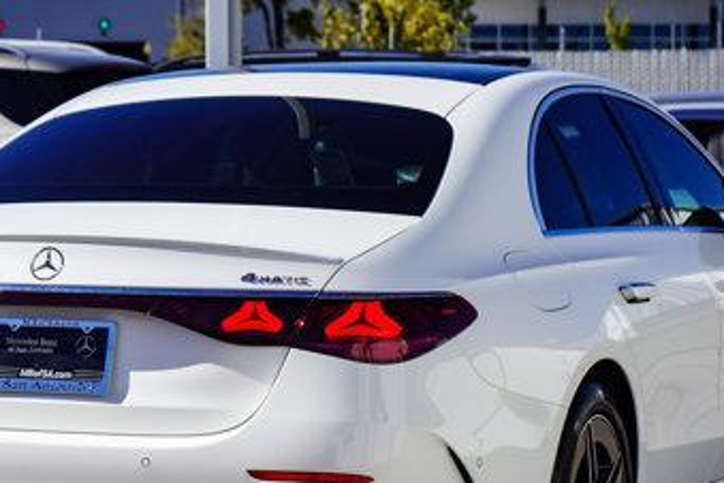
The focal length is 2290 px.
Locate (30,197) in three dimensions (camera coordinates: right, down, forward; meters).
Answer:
(-0.83, -0.11, 5.71)

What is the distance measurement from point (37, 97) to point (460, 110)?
8.41 meters

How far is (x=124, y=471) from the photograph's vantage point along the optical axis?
16.6 ft

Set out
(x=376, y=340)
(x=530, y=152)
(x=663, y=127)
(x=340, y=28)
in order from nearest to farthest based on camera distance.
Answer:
(x=376, y=340)
(x=530, y=152)
(x=663, y=127)
(x=340, y=28)

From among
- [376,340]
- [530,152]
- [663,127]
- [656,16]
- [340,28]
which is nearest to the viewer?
[376,340]

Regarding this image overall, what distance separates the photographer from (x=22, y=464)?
16.8ft

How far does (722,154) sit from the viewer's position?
518 inches

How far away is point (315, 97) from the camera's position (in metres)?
6.20

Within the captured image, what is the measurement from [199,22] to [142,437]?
63508 millimetres

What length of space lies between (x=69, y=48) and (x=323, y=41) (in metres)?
53.1

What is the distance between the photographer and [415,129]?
19.5 feet

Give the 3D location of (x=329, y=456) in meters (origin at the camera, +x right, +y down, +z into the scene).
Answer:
(-0.07, 0.47, 4.98)

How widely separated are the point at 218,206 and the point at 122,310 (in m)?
0.46

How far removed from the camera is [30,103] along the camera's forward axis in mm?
14030

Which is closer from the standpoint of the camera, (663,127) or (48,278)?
(48,278)

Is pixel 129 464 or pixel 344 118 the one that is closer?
pixel 129 464

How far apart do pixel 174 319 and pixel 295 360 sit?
295 mm

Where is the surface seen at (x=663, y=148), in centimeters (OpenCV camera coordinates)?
(95, -29, 733)

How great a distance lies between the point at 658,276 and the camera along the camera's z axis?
6.49 meters

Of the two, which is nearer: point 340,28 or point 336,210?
point 336,210

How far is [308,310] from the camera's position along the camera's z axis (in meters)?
5.03

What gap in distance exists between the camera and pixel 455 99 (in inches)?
239

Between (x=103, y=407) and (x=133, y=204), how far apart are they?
2.00ft
